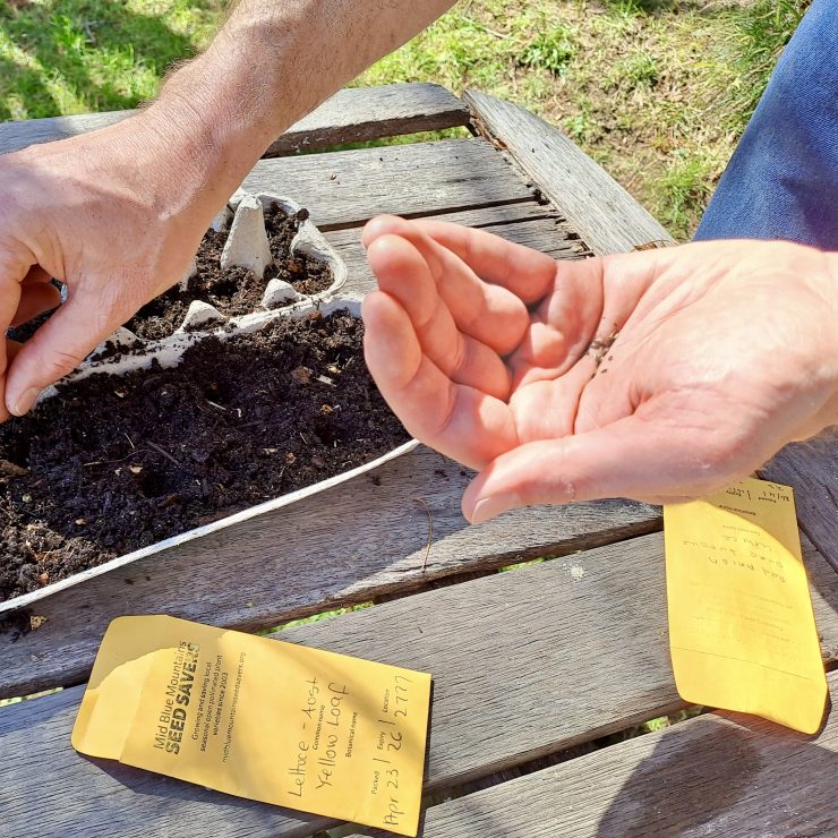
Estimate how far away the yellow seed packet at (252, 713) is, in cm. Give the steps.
Endpoints: (88, 679), (426, 756)
True size ≈ 14.9 cm
Apparent size = √((426 − 88)² + (756 − 679)²) = 347 px
Focal length ≈ 940 px
Distance = focal length × true size / apparent size = 940 × 14.9 / 347 = 40.4 cm
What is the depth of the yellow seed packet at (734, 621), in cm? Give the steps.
Endpoints: (750, 478), (796, 731)
True size ≈ 12.4 cm
Apparent size = √((796 − 750)² + (731 − 478)²) = 257 px
Distance = focal length × true size / apparent size = 940 × 12.4 / 257 = 45.4 cm
